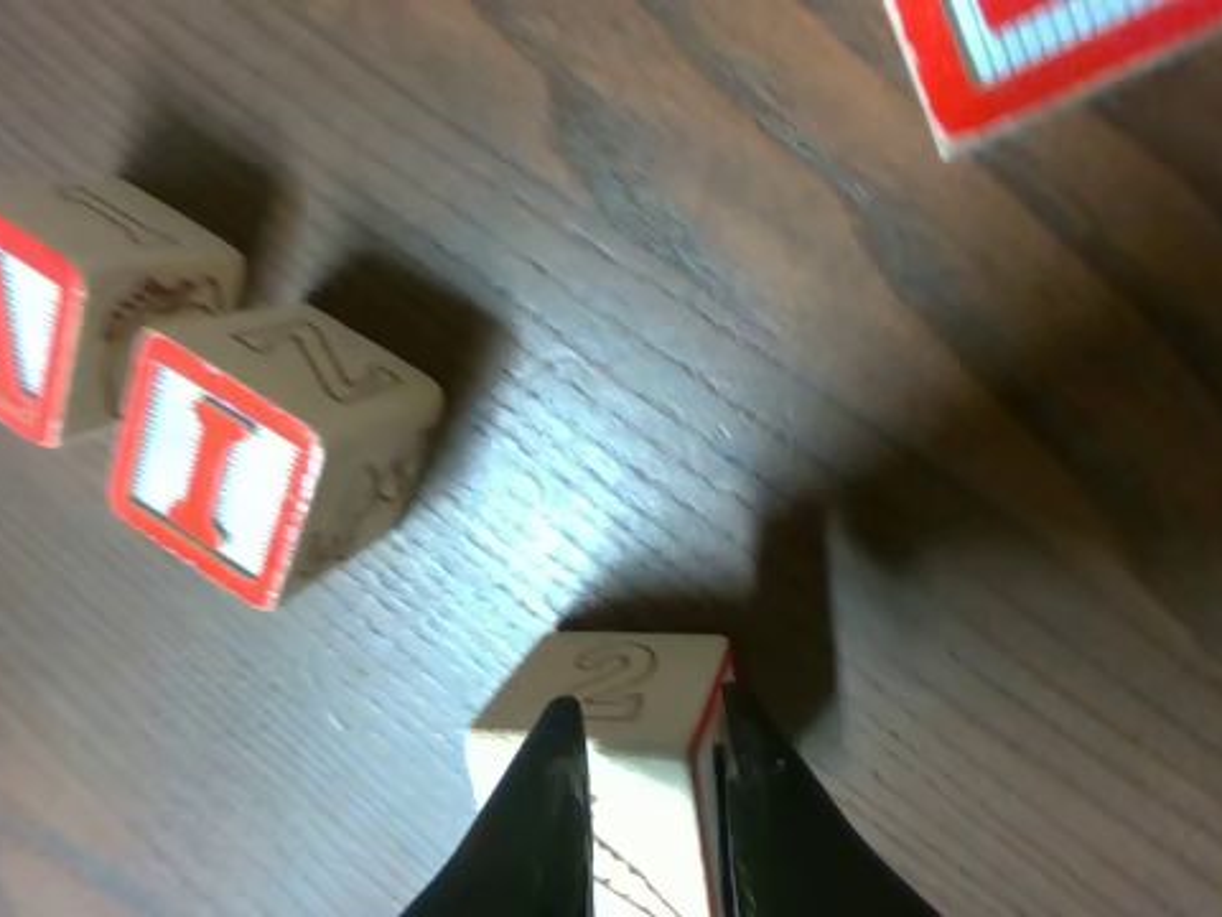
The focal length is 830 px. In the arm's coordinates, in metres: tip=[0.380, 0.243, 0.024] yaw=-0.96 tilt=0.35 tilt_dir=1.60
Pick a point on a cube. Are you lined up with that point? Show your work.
Cube: at (642, 678)
Going straight down, the gripper lands at: (635, 735)
Offset right in the picture ≈ -0.003 m
Offset up in the picture ≈ -0.001 m
Picture right, in the arm's axes = (cos(yaw), sin(yaw)) = (cos(-0.96), sin(-0.96)) = (0.574, -0.819)
Picture up, in the arm's axes = (-sin(yaw), cos(yaw)) = (0.819, 0.574)
Move = offset right · picture right + offset up · picture up = -0.003 · (0.574, -0.819) + (-0.001) · (0.819, 0.574) = (-0.003, 0.002) m
Goal = tip + move = (0.380, 0.243) + (-0.003, 0.002) = (0.377, 0.245) m
Distance to move = √((-0.003)² + 0.002²) = 0.004 m
Lined up (within 0.02 m)? 0.004 < 0.02, so yes
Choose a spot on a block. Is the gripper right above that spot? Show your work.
Block: at (49, 263)
Going straight down, the gripper lands at: (635, 735)
Offset right in the picture ≈ -0.079 m
Offset up in the picture ≈ 0.054 m
Picture right, in the arm's axes = (cos(yaw), sin(yaw)) = (cos(-0.96), sin(-0.96)) = (0.574, -0.819)
Picture up, in the arm's axes = (-sin(yaw), cos(yaw)) = (0.819, 0.574)
Move = offset right · picture right + offset up · picture up = -0.079 · (0.574, -0.819) + 0.054 · (0.819, 0.574) = (-0.001, 0.096) m
Goal = tip + move = (0.380, 0.243) + (-0.001, 0.096) = (0.379, 0.339) m
Distance to move = √((-0.001)² + 0.096²) = 0.096 m
Lined up (within 0.02 m)? 0.096 ≥ 0.02, so no
